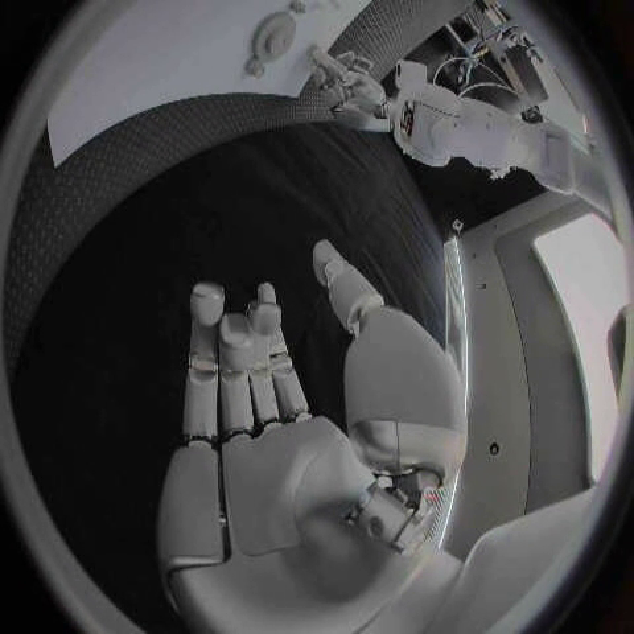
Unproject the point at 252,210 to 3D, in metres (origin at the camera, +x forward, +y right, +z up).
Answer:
(0.542, -0.198, 0.285)

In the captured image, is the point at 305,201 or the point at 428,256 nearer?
the point at 305,201

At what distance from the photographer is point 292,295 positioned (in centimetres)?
56.1

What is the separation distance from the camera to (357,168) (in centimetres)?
106.0

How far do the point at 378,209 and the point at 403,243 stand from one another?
0.31 meters

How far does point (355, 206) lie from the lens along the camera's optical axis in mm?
908

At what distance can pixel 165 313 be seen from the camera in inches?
13.58

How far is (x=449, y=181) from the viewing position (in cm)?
207.4

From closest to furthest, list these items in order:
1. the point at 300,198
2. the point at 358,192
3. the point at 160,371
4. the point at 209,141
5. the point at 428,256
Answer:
the point at 209,141, the point at 160,371, the point at 300,198, the point at 358,192, the point at 428,256

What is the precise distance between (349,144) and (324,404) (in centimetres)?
141.9

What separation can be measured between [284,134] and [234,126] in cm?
70.2

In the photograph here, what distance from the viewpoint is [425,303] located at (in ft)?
4.06

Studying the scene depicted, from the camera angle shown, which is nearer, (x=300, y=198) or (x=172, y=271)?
(x=172, y=271)

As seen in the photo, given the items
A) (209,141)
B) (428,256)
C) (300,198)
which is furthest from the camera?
(428,256)

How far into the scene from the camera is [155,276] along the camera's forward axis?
0.34 m

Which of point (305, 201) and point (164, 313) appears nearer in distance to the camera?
point (164, 313)

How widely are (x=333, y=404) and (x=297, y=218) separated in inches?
21.83

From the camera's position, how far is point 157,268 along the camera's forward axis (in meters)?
0.35

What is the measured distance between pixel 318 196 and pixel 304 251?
28.7cm

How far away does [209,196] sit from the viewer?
46.1 cm

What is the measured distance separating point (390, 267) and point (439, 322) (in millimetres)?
843

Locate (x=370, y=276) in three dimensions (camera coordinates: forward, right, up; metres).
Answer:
(0.827, 0.284, 0.153)

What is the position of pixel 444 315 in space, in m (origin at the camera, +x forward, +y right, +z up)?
(1.546, 1.373, 0.009)
